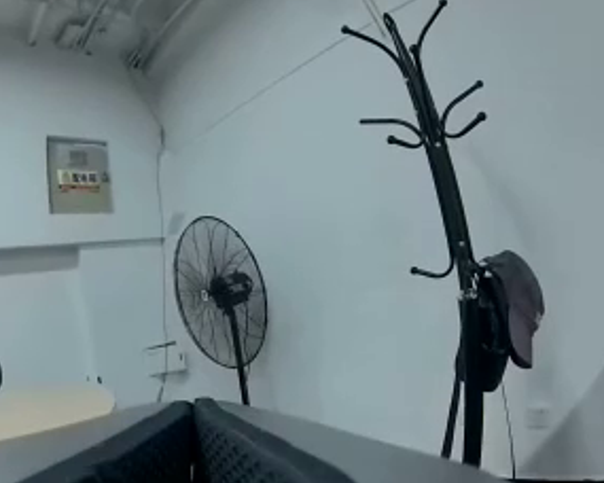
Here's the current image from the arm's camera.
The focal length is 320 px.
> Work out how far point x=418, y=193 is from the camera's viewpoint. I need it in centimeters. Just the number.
146.4
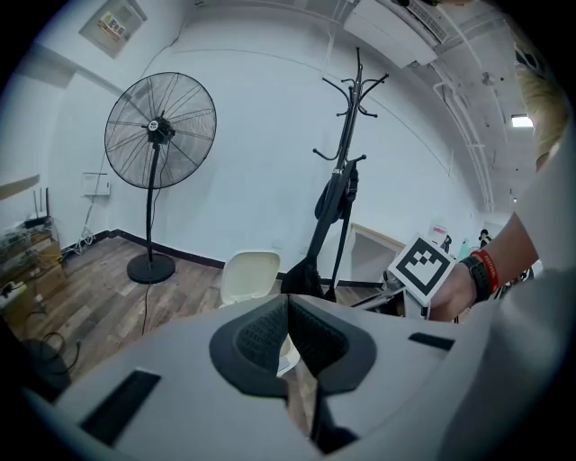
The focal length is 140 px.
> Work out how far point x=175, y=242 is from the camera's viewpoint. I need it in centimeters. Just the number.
110.4
